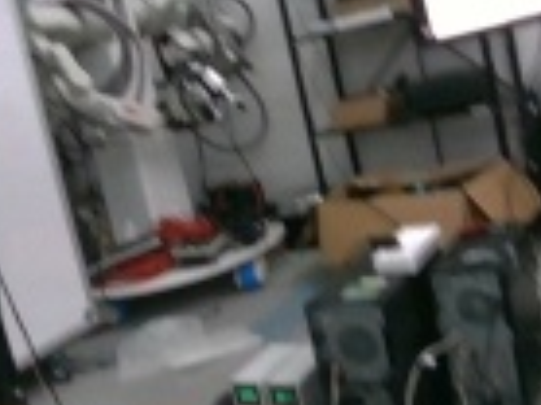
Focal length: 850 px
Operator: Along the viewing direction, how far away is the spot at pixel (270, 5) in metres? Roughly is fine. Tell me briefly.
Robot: Roughly 3.5 m from the viewpoint.
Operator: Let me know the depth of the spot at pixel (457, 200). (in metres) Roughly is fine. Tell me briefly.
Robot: It's roughly 2.6 m from the lens.
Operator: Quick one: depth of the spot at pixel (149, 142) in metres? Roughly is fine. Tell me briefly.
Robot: The depth is 3.3 m.
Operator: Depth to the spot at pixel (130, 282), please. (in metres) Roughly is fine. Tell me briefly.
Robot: Roughly 3.0 m from the viewpoint.
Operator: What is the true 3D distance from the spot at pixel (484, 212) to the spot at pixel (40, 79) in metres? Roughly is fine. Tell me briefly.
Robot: Straight line: 1.5 m.
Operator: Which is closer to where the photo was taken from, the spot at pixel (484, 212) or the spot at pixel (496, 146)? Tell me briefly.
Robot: The spot at pixel (484, 212) is the nearer one.
